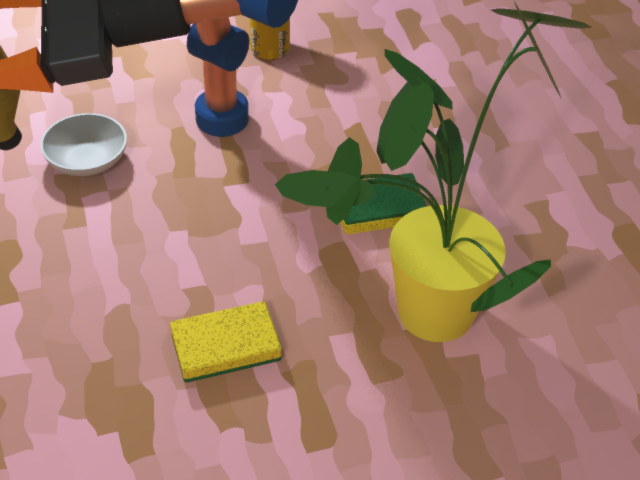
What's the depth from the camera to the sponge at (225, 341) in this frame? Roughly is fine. It's roughly 4ft from the lens.
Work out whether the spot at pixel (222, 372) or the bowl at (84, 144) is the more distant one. The bowl at (84, 144) lies farther out.
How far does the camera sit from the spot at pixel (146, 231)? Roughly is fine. About 4ft from the camera.
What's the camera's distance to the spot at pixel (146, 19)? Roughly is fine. I'd estimate 3ft.
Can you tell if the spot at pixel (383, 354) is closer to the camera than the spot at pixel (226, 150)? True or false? True
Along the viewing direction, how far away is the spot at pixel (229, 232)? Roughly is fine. 4ft.
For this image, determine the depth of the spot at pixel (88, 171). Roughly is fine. Roughly 4ft from the viewpoint.
